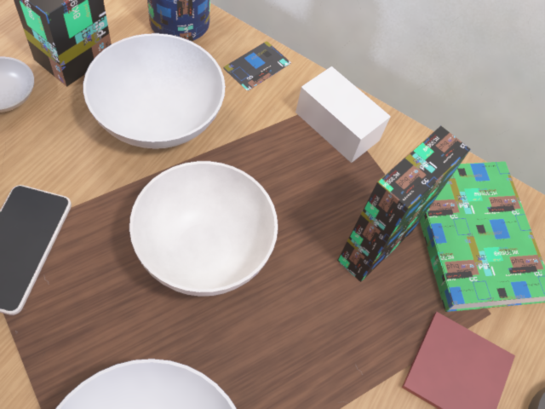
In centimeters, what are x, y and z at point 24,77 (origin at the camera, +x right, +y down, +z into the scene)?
(-32.7, -16.8, 77.2)

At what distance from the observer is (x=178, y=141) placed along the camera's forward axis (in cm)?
69.9

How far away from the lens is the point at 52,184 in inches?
28.02

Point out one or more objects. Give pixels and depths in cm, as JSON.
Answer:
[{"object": "bowl", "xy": [154, 90], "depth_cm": 79.3}]

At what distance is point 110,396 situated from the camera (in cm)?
56.9

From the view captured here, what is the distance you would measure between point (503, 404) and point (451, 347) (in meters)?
0.080

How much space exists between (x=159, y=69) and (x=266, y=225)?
28.4 cm

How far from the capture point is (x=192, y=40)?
0.843 metres

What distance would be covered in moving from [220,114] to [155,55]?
0.118 meters

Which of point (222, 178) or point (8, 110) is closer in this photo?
point (222, 178)

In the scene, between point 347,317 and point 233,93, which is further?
point 233,93

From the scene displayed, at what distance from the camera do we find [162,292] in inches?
25.88

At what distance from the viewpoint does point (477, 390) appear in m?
0.634

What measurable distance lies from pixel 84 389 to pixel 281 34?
2.740 feet

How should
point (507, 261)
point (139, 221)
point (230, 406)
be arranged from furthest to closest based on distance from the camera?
point (507, 261), point (139, 221), point (230, 406)

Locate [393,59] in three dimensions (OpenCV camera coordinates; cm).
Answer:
(21.8, -26.1, 105.5)

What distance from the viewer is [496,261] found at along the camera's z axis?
2.283ft

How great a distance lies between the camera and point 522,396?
64.8 centimetres
